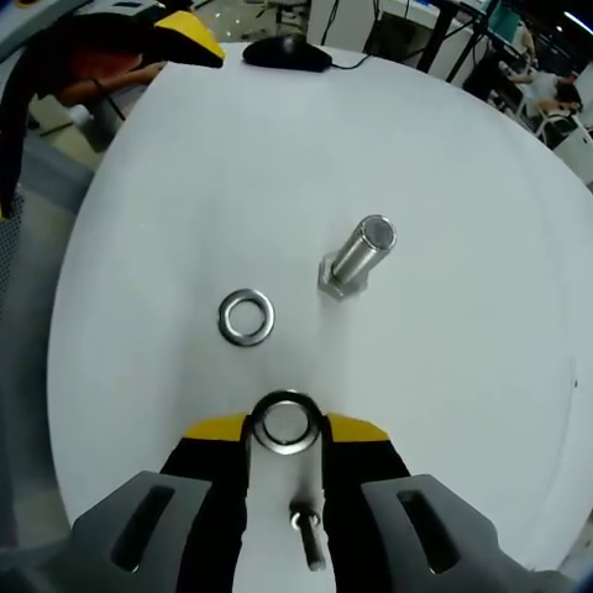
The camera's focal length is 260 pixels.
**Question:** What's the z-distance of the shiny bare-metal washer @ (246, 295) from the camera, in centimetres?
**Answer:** 16.4

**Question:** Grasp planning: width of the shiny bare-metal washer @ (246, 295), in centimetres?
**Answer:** 3.5

